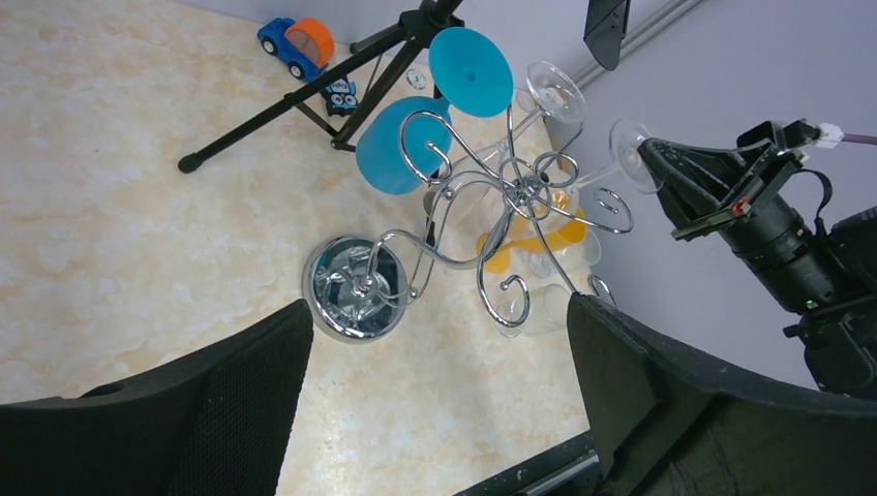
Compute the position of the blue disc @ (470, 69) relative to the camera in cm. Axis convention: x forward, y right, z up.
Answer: (34.2, 1.8, 13.7)
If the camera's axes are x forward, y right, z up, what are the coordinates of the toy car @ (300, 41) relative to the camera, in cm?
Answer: (62.1, -20.3, 28.8)
